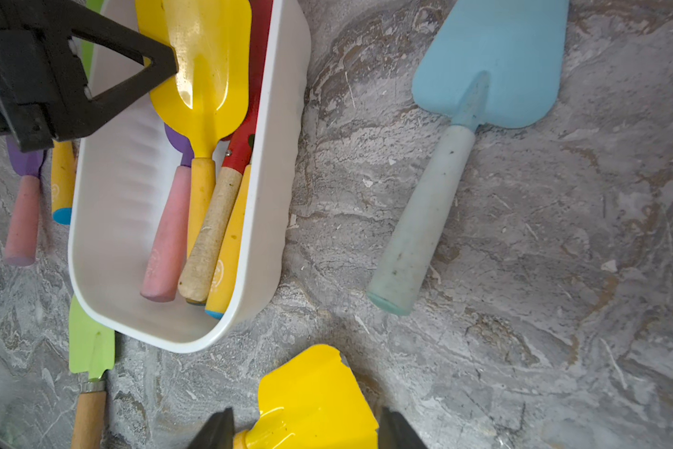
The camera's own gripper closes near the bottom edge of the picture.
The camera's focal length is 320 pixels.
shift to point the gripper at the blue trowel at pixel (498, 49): right 4 in; up 4 in
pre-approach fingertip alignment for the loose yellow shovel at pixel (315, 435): right 0 in; down 4 in
